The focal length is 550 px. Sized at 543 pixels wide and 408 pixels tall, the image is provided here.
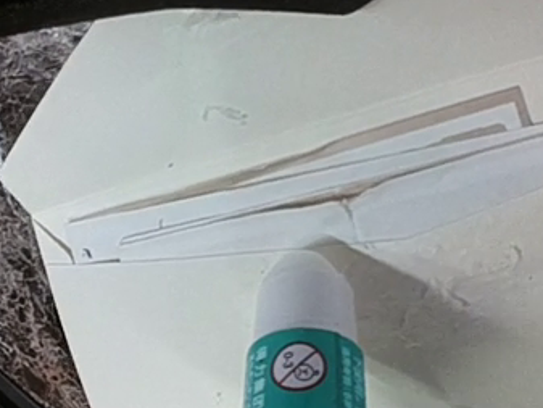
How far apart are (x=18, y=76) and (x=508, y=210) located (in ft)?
0.464

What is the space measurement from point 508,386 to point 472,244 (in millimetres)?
33

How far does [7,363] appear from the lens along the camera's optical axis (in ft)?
0.595

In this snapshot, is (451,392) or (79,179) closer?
(451,392)

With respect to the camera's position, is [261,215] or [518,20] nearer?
[518,20]

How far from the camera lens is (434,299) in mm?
112

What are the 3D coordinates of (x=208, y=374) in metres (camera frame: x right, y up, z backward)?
(-0.016, -0.044, -0.138)

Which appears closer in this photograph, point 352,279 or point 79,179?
point 352,279

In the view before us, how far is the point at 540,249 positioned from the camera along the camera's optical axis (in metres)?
0.101

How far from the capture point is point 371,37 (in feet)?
0.335

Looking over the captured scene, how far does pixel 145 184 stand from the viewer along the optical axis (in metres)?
0.134

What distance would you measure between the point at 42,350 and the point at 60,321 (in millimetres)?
17

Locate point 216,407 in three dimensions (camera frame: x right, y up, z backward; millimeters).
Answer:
(-15, -54, -139)

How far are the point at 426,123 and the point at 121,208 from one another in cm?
7.9

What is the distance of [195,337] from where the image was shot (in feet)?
0.451

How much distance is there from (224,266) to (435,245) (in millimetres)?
49

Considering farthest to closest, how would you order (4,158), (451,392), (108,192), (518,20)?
(4,158) → (108,192) → (451,392) → (518,20)

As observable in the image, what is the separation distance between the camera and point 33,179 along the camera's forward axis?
15.1 centimetres

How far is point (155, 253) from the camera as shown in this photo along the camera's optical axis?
0.138m

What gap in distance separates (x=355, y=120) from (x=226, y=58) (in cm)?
3.0

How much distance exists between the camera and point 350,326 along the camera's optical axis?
10.2cm

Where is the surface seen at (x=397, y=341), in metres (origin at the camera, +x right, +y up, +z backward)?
(0.027, -0.030, -0.116)

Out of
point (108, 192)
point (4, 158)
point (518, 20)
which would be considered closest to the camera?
point (518, 20)
